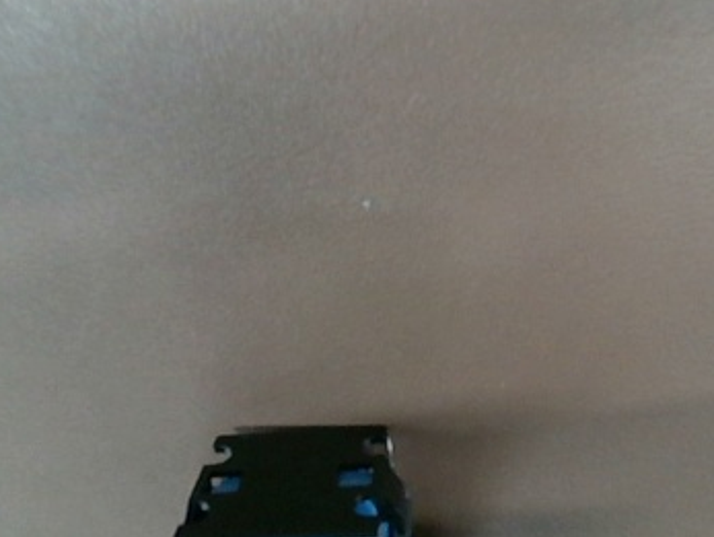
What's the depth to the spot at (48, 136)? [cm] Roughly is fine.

Around 13 cm.

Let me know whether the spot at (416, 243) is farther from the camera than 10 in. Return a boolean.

False

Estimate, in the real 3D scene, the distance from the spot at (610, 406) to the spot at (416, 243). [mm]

Around 43 mm.

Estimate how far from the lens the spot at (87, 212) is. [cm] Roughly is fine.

Around 13 cm.

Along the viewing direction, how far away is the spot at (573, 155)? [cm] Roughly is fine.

Around 12 cm.

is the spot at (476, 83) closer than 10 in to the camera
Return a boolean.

True

